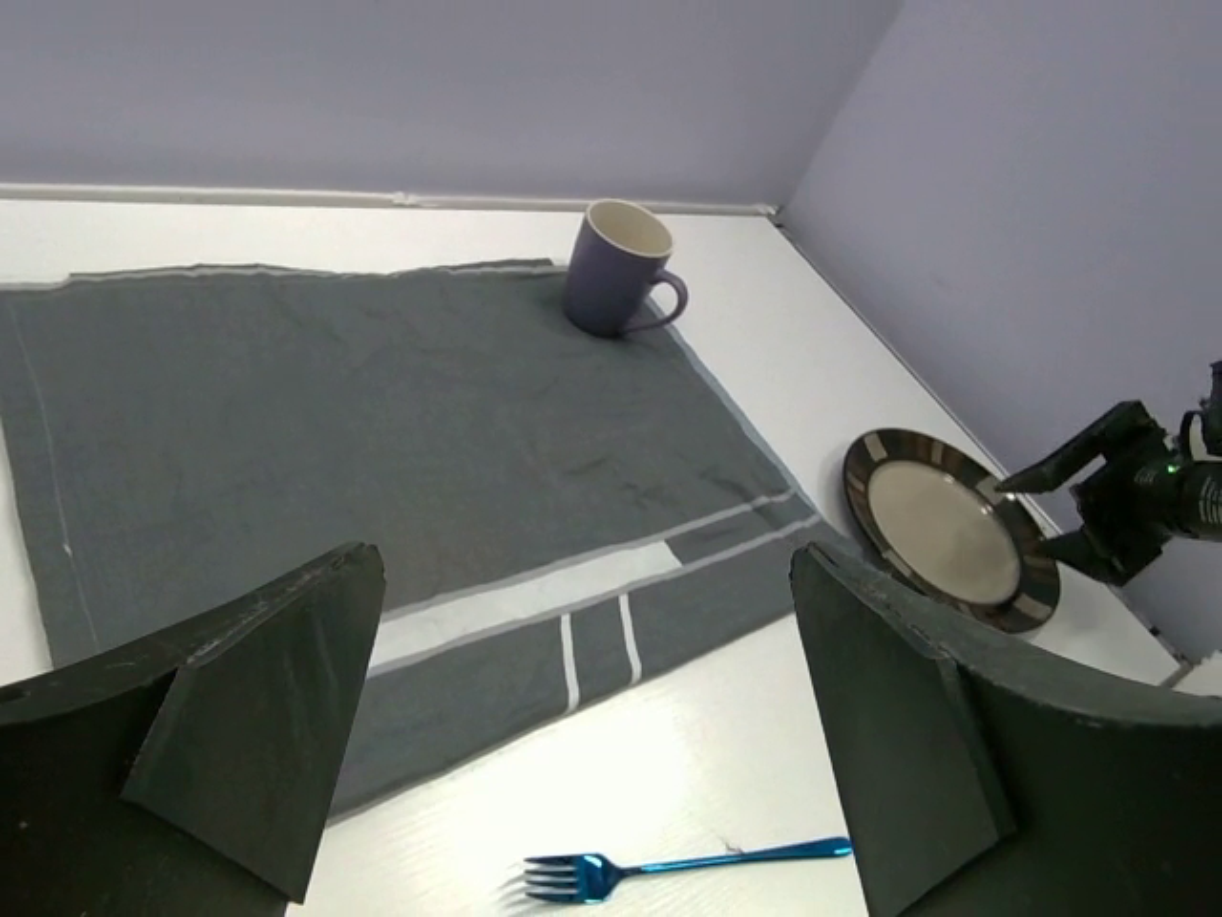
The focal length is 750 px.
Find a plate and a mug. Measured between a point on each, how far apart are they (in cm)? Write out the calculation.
Plate: pixel (951, 535), depth ≈ 67.8 cm
Mug: pixel (621, 253), depth ≈ 61.9 cm
Gap in the image plane ≈ 38.5 cm
Depth gap = 67.8 - 61.9 = 5.9 cm
Total distance = √(gap in the image plane² + depth gap²) = √(38.5² + 5.9²) = 38.9 cm
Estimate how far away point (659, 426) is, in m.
0.63
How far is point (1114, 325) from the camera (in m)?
0.74
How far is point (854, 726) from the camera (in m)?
0.12
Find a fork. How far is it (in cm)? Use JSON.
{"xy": [579, 877], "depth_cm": 38.6}
